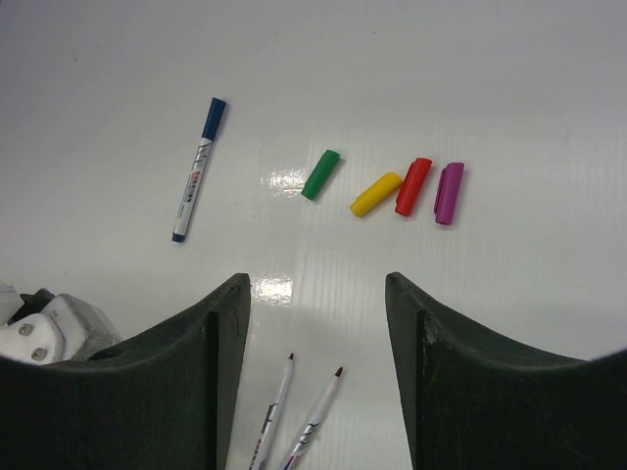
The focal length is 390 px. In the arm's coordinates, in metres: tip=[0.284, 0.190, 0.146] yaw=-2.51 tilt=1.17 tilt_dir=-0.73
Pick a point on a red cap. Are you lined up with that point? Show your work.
Red cap: at (418, 168)
Going straight down, the gripper lands at: (402, 302)
Offset right in the picture ≈ 0.019 m
Offset up in the picture ≈ 0.090 m
Picture right, in the arm's axes = (cos(yaw), sin(yaw)) = (cos(-2.51), sin(-2.51)) = (-0.807, -0.590)
Picture up, in the arm's axes = (-sin(yaw), cos(yaw)) = (0.590, -0.807)
Move = offset right × picture right + offset up × picture up = 0.019 × (-0.807, -0.590) + 0.090 × (0.590, -0.807) = (0.038, -0.084) m
New position = tip + move = (0.284, 0.190) + (0.038, -0.084) = (0.322, 0.106) m
Distance to move = √(0.038² + (-0.084)²) = 0.092 m
Lined up (within 0.02 m)? 0.092 ≥ 0.02, so no
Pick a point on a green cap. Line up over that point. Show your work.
Green cap: at (329, 159)
Going straight down, the gripper lands at: (402, 302)
Offset right in the picture ≈ -0.048 m
Offset up in the picture ≈ 0.111 m
Picture right, in the arm's axes = (cos(yaw), sin(yaw)) = (cos(-2.51), sin(-2.51)) = (-0.807, -0.590)
Picture up, in the arm's axes = (-sin(yaw), cos(yaw)) = (0.590, -0.807)
Move = offset right × picture right + offset up × picture up = -0.048 × (-0.807, -0.590) + 0.111 × (0.590, -0.807) = (0.104, -0.061) m
New position = tip + move = (0.284, 0.190) + (0.104, -0.061) = (0.388, 0.129) m
Distance to move = √(0.104² + (-0.061)²) = 0.121 m
Lined up before moving (within 0.02 m)? 0.121 ≥ 0.02, so no
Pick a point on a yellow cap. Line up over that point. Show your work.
Yellow cap: at (388, 183)
Going straight down, the gripper lands at: (402, 302)
Offset right in the picture ≈ -0.004 m
Offset up in the picture ≈ 0.083 m
Picture right, in the arm's axes = (cos(yaw), sin(yaw)) = (cos(-2.51), sin(-2.51)) = (-0.807, -0.590)
Picture up, in the arm's axes = (-sin(yaw), cos(yaw)) = (0.590, -0.807)
Move = offset right × picture right + offset up × picture up = -0.004 × (-0.807, -0.590) + 0.083 × (0.590, -0.807) = (0.052, -0.065) m
New position = tip + move = (0.284, 0.190) + (0.052, -0.065) = (0.336, 0.125) m
Distance to move = √(0.052² + (-0.065)²) = 0.083 m
Lined up before moving (within 0.02 m)? 0.083 ≥ 0.02, so no
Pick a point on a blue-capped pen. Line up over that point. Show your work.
Blue-capped pen: at (218, 105)
Going straight down, the gripper lands at: (402, 302)
Offset right in the picture ≈ -0.159 m
Offset up in the picture ≈ 0.186 m
Picture right, in the arm's axes = (cos(yaw), sin(yaw)) = (cos(-2.51), sin(-2.51)) = (-0.807, -0.590)
Picture up, in the arm's axes = (-sin(yaw), cos(yaw)) = (0.590, -0.807)
Move = offset right × picture right + offset up × picture up = -0.159 × (-0.807, -0.590) + 0.186 × (0.590, -0.807) = (0.238, -0.056) m
New position = tip + move = (0.284, 0.190) + (0.238, -0.056) = (0.522, 0.134) m
Distance to move = √(0.238² + (-0.056)²) = 0.244 m
Lined up before moving (within 0.02 m)? 0.244 ≥ 0.02, so no
